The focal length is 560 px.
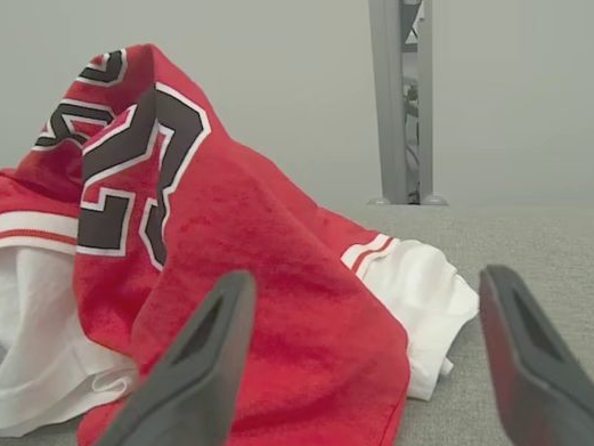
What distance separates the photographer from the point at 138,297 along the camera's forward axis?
0.816 feet

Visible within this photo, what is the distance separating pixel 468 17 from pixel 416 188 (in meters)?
0.220

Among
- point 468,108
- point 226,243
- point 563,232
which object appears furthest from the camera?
point 468,108

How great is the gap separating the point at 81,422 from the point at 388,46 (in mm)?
550

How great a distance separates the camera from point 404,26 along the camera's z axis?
2.143 feet

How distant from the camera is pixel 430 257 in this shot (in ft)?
1.017

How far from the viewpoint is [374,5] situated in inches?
25.45

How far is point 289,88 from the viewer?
28.04 inches

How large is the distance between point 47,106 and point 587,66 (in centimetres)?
69.9

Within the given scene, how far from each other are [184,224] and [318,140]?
53.8 cm

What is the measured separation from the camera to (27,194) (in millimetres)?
252

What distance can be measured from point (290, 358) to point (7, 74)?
0.748 metres

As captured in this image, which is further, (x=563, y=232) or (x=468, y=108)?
(x=468, y=108)

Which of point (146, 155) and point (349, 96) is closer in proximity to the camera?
point (146, 155)

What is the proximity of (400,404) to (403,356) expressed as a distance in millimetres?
19

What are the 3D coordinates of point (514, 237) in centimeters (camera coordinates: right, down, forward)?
(14.9, 1.0, 37.2)

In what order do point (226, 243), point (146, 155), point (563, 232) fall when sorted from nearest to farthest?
point (226, 243), point (146, 155), point (563, 232)

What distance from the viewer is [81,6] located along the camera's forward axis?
73.6 cm

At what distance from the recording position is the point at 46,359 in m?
0.240

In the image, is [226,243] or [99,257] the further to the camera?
[99,257]

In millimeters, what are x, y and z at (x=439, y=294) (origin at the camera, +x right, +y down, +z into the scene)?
(72, 37, 280)

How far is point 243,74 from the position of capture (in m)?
0.721

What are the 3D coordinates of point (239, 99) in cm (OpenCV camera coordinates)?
(-7.2, -15.8, 73.6)
